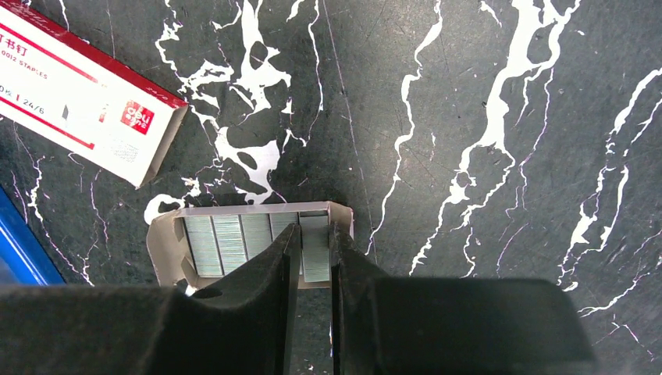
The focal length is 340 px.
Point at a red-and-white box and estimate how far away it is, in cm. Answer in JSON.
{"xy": [74, 95], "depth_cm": 11.9}
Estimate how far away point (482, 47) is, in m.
0.126
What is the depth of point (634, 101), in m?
0.134
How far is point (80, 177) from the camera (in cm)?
14.9
